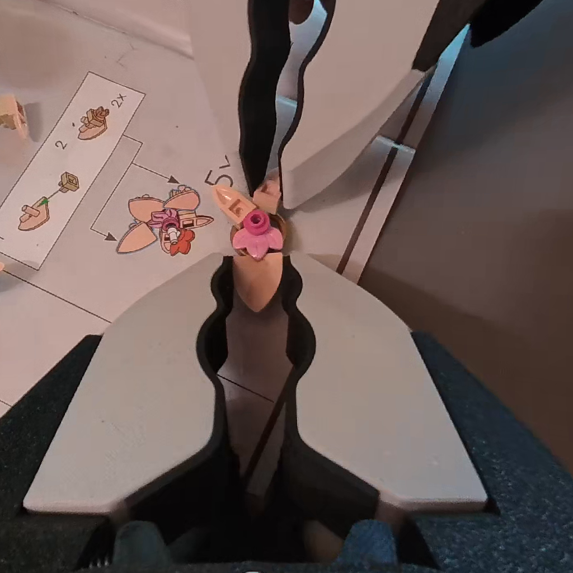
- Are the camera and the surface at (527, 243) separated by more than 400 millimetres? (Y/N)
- N
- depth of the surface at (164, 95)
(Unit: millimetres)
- roughly 163 millimetres
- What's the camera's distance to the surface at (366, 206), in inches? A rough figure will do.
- roughly 6 inches
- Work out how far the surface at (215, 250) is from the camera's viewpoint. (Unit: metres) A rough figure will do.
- roughly 0.15 metres
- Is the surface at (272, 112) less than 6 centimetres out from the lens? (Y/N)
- N
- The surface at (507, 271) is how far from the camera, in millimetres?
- roughly 153 millimetres
